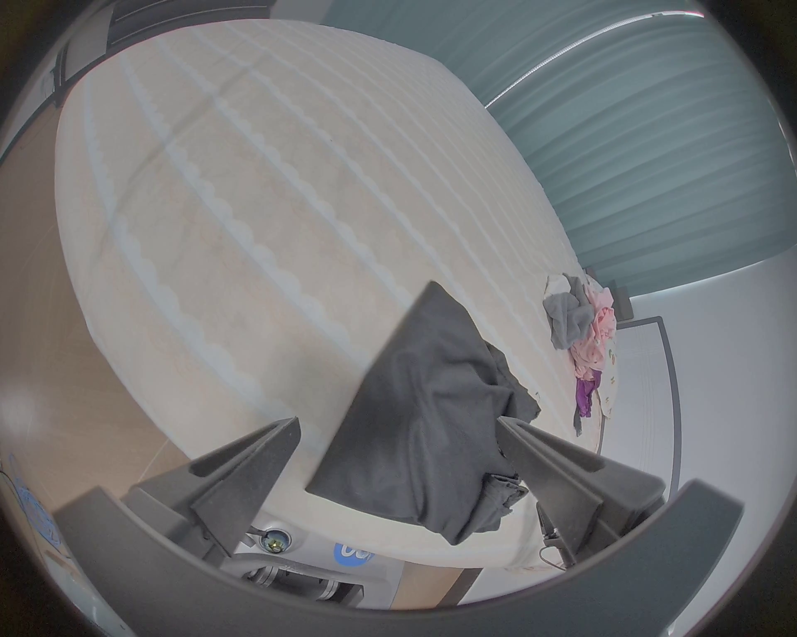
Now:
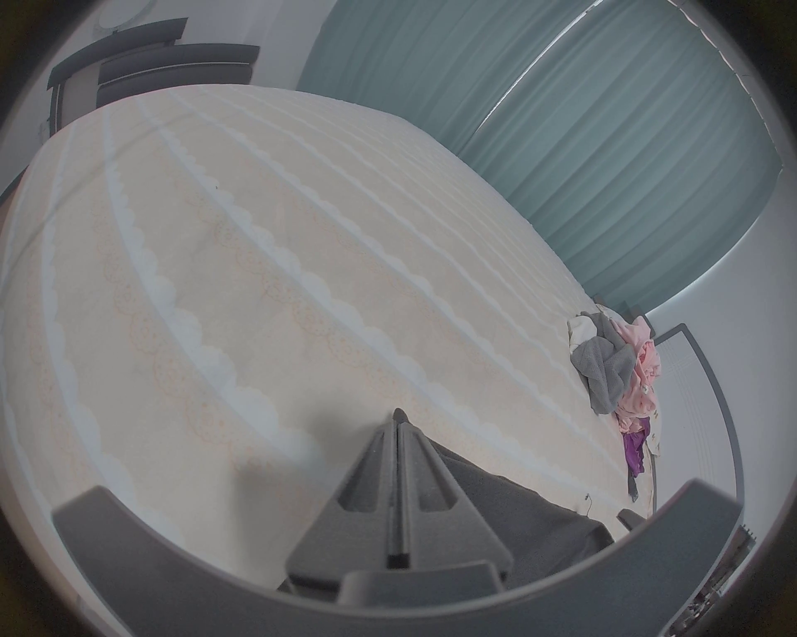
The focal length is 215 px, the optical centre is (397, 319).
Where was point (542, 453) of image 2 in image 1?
[510, 344]
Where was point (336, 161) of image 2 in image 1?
[398, 124]
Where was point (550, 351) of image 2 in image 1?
[527, 290]
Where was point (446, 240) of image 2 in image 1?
[469, 199]
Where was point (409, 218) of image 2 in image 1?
[448, 180]
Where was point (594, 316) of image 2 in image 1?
[571, 278]
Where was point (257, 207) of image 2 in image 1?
[363, 163]
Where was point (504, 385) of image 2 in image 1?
[492, 296]
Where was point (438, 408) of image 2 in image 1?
[458, 294]
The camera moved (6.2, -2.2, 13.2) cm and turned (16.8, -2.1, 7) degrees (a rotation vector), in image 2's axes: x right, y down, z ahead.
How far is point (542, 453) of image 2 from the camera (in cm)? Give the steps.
Match in image 1: (510, 344)
Lens distortion: too large to triangulate
Depth by eye ≈ 16.6 cm
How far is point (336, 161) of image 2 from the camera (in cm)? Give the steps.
Match in image 1: (398, 124)
Lens distortion: too large to triangulate
Depth by eye ≈ 24.3 cm
